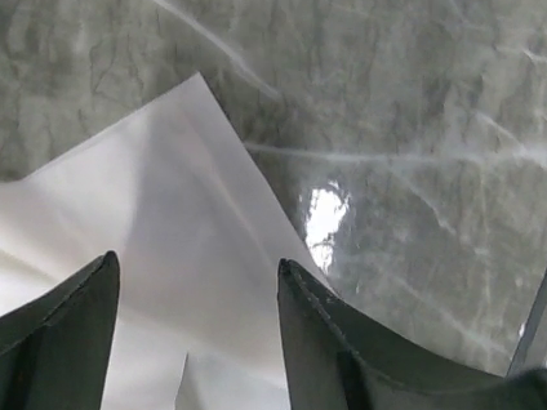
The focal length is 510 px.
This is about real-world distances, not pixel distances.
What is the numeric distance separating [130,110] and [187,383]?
0.099 metres

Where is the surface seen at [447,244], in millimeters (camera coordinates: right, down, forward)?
(58, 13, 178)

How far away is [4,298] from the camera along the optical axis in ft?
0.551

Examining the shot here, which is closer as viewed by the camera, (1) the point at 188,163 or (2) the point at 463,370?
(2) the point at 463,370

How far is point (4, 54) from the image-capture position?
6.03 inches

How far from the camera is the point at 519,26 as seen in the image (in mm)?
166

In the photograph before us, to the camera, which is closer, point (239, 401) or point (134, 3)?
point (134, 3)

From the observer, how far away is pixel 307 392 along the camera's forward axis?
0.336ft

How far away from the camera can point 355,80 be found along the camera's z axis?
0.165 m

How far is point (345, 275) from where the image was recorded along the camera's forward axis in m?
0.177

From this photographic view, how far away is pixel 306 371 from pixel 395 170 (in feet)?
0.289

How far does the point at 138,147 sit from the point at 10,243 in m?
0.056

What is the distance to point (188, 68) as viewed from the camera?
0.523 ft

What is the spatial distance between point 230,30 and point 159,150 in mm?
44

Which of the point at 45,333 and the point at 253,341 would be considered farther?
the point at 253,341

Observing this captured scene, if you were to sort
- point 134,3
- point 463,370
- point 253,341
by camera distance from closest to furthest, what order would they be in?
point 463,370 < point 134,3 < point 253,341

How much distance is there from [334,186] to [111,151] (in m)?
0.075

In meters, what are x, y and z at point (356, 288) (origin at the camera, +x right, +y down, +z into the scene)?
(0.028, 0.029, 0.178)

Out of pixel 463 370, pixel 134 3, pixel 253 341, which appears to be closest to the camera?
pixel 463 370

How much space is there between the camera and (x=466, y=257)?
180mm

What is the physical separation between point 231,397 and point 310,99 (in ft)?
0.357

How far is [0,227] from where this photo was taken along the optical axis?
0.535 ft

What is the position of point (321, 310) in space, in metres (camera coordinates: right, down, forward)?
(0.009, 0.021, 0.102)
